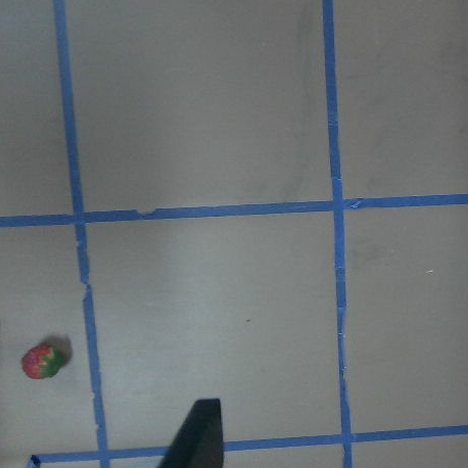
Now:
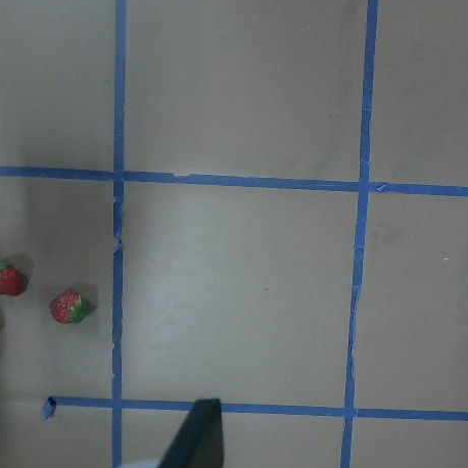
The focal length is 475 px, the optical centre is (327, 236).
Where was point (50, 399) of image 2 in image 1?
[33, 457]
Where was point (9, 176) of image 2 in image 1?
out of view
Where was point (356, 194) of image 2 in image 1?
[331, 213]
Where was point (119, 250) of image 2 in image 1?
[88, 296]
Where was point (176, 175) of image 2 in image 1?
[140, 211]
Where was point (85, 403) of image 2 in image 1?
[69, 458]
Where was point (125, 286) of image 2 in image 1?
[99, 333]
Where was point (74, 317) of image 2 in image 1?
[47, 371]
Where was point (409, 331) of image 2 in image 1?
[400, 348]
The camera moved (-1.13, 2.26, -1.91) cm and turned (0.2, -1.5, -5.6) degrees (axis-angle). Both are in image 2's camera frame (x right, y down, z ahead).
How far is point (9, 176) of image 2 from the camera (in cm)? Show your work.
In image 1: out of view, so can't triangulate
Estimated depth: about 46.7 cm
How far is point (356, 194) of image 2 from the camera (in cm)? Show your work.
In image 1: (331, 213)
Lens distortion: small
Without the rotation = (331, 213) rotated by (-0.2, 1.5, 5.6) degrees = (346, 216)
Parallax in y = 216 - 194 = 22 px
Pixels from centre = 216 - 236 = -20 px
Depth = (focal length * move down - pixels from centre * move ahead) / parallax = (475 * 2.26 - (-20) * (-1.91)) / 22 = (1073.5 - 38.2) / 22 = 1035.3 / 22 = 47.1 cm
